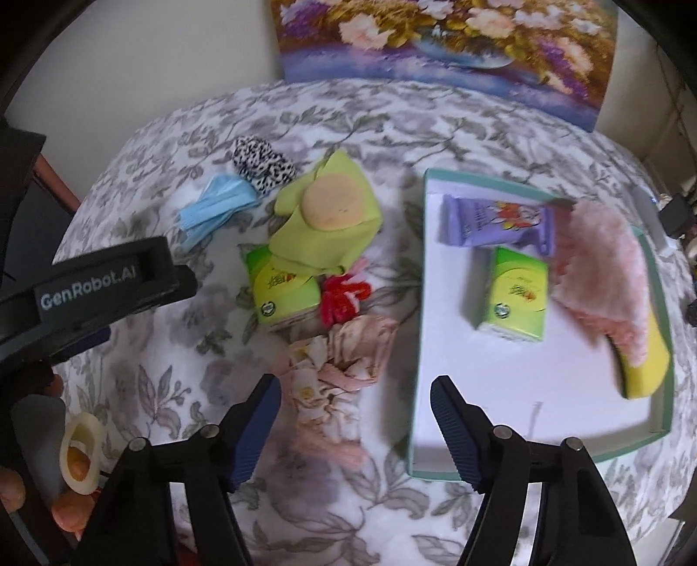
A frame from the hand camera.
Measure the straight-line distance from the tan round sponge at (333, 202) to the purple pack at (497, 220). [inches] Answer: 5.2
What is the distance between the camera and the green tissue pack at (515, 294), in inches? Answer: 6.4
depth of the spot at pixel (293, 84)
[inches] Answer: 14.0
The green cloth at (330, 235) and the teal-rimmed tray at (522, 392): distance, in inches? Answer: 7.4
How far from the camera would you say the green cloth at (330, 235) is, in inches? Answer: 7.8
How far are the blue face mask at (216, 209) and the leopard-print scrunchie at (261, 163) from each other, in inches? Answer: 2.4
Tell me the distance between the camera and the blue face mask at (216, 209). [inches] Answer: 8.6
